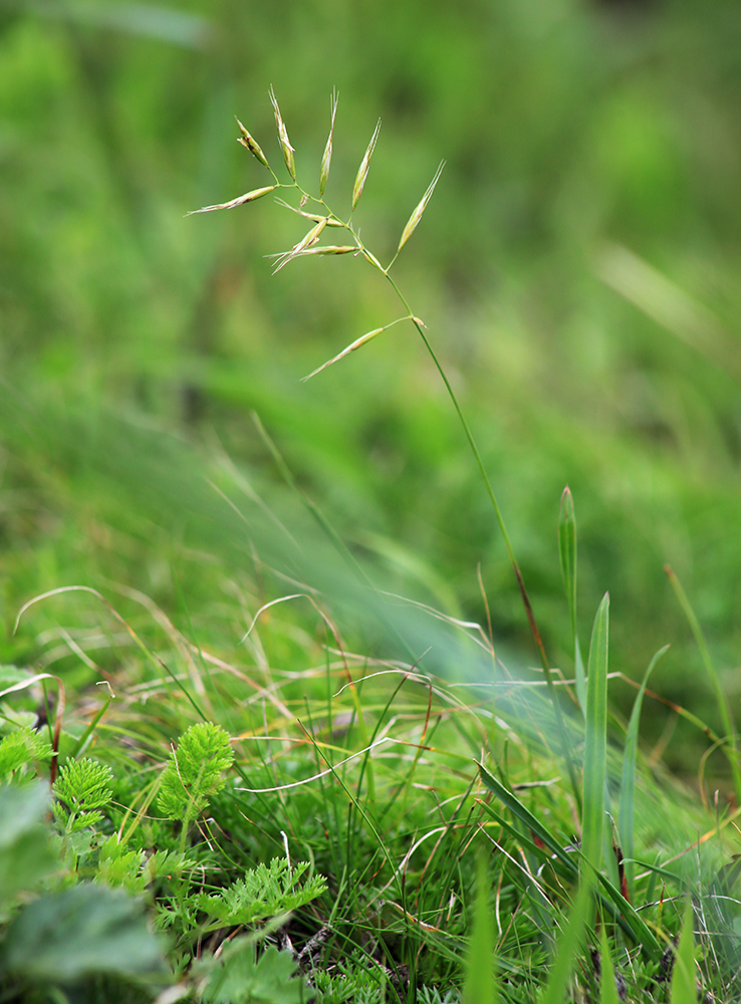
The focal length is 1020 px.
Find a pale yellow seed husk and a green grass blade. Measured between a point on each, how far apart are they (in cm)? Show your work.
Pale yellow seed husk: at (328, 147), depth ~ 21.6 cm
Green grass blade: at (595, 744), depth ~ 20.8 cm
Difference in the image plane ~ 13.6 cm
Depth difference = 21.6 - 20.8 = 0.8 cm
Straight-line distance = sqrt(difference in the image plane**2 + depth difference**2) = sqrt(13.6**2 + 0.8**2) = 13.6 cm
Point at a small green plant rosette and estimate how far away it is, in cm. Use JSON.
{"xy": [195, 772], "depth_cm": 19.9}
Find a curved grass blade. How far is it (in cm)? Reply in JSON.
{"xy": [568, 861], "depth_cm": 20.4}
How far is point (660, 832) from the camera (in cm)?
24.3
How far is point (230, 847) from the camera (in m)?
0.222
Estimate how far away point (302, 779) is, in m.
0.237
